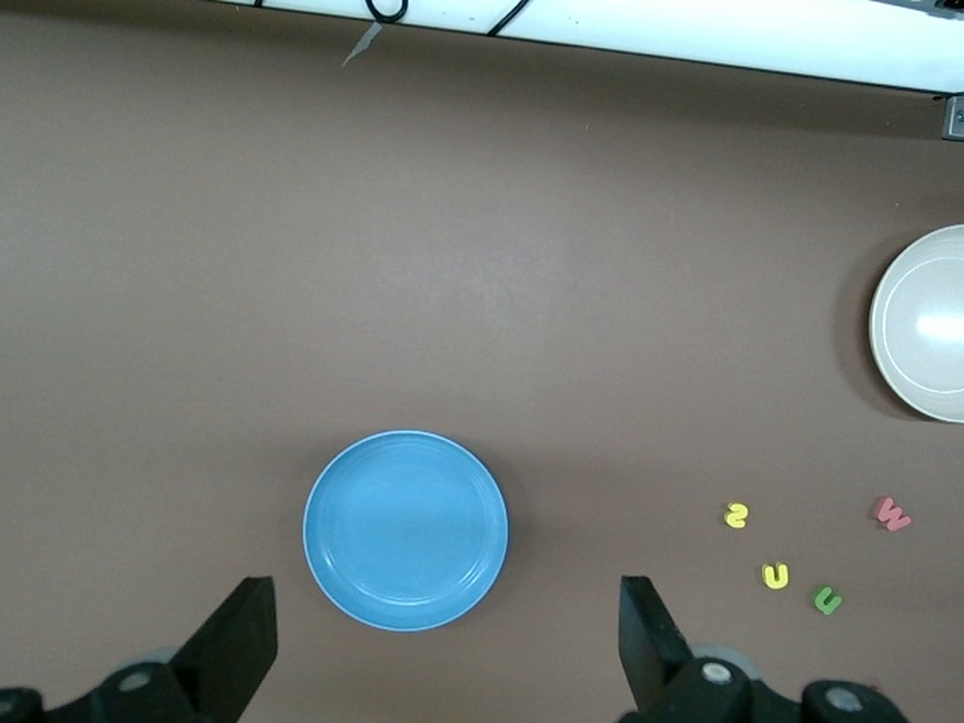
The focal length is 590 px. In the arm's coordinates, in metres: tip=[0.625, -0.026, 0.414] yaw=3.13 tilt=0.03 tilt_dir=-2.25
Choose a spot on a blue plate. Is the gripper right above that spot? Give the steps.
Blue plate: at (405, 529)
Spot straight below the gripper: (468, 404)
Offset right in the image: about -0.065 m
Offset up in the image: about -0.123 m
Image right, in the arm's axes = (cos(yaw), sin(yaw)) = (cos(3.13), sin(3.13)) = (-1.000, 0.012)
Image up, in the arm's axes = (-sin(yaw), cos(yaw)) = (-0.012, -1.000)
Move = offset right * image right + offset up * image up = -0.065 * (-1.000, 0.012) + (-0.123) * (-0.012, -1.000) = (0.066, 0.122) m
New position = tip + move = (0.625, -0.026) + (0.066, 0.122) = (0.691, 0.096) m
Length of the move = sqrt(0.066^2 + 0.122^2) = 0.139 m
Lined up (within 0.02 m)? 0.139 >= 0.02, so no
